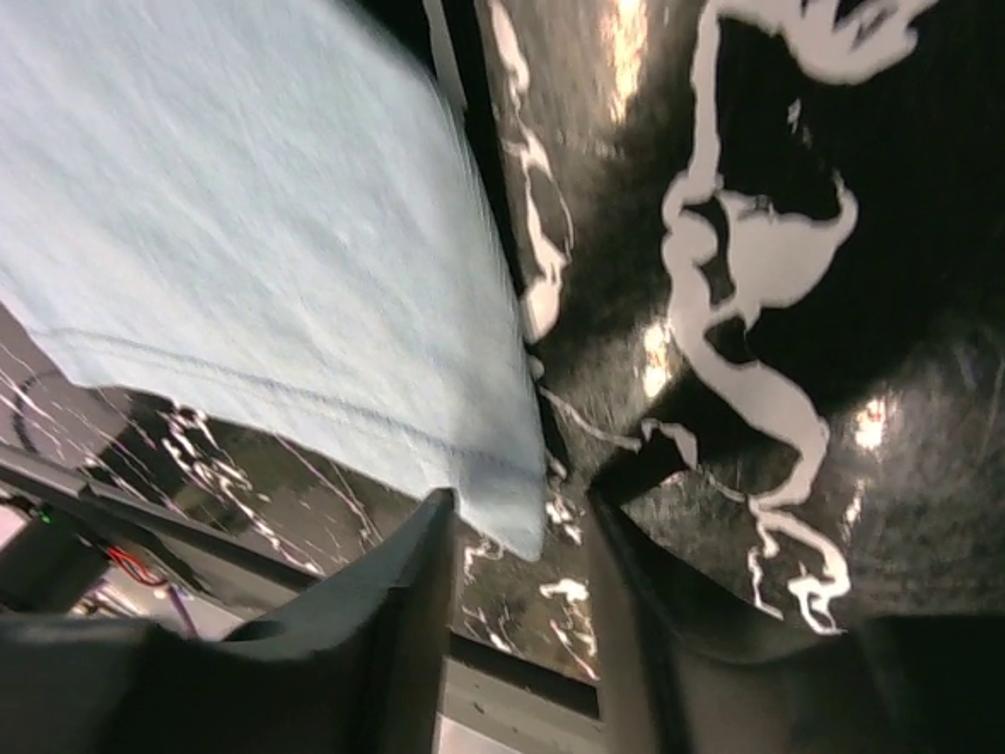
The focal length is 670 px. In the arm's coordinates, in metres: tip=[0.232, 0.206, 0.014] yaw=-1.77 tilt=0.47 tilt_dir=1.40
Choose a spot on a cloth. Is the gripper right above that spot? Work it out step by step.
Cloth: at (236, 222)
Where the gripper would land: (529, 483)
Gap right in the picture ≈ -0.064 m
Gap up in the picture ≈ 0.050 m
Picture right, in the arm's axes = (cos(yaw), sin(yaw)) = (cos(-1.77), sin(-1.77)) = (-0.198, -0.980)
Picture up, in the arm's axes = (-sin(yaw), cos(yaw)) = (0.980, -0.198)
Move = gap right × picture right + gap up × picture up = -0.064 × (-0.198, -0.980) + 0.050 × (0.980, -0.198) = (0.062, 0.053) m
Target = tip + move = (0.232, 0.206) + (0.062, 0.053) = (0.294, 0.259) m
Distance to move = √(0.062² + 0.053²) = 0.082 m
Lined up (within 0.02 m)? 0.082 ≥ 0.02, so no
